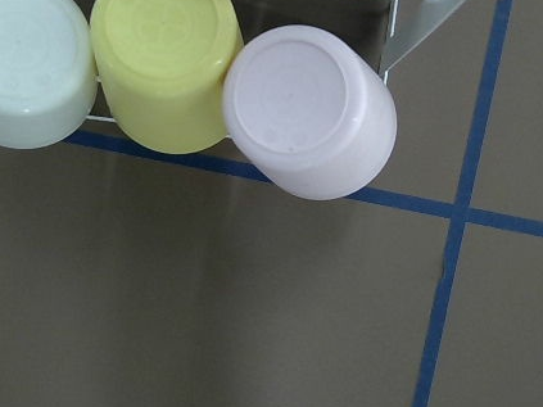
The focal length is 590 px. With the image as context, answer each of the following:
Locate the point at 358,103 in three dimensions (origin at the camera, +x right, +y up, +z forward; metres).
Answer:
(0.032, 0.037, 0.220)

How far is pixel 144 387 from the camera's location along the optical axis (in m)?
0.394

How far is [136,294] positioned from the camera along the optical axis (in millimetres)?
390

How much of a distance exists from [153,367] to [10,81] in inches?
9.07

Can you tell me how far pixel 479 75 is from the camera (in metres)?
0.383

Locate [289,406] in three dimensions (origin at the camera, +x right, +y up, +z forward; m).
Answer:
(0.012, -0.132, 0.395)

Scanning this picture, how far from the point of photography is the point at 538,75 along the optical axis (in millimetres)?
383

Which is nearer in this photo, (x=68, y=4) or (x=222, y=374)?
(x=68, y=4)

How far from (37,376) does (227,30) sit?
0.281m

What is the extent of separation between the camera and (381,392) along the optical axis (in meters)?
0.395

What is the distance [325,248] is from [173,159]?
11.4 centimetres

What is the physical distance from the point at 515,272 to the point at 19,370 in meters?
0.330

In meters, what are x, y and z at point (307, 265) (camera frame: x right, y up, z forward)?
(0.023, -0.040, 0.390)

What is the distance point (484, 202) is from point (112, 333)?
0.257 m

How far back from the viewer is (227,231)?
0.388 metres

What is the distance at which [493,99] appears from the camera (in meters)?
0.384

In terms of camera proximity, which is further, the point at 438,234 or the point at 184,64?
the point at 438,234

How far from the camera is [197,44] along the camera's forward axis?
22.3 centimetres

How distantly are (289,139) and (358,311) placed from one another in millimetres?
200

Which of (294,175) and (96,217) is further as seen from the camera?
(96,217)

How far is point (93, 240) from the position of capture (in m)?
0.388
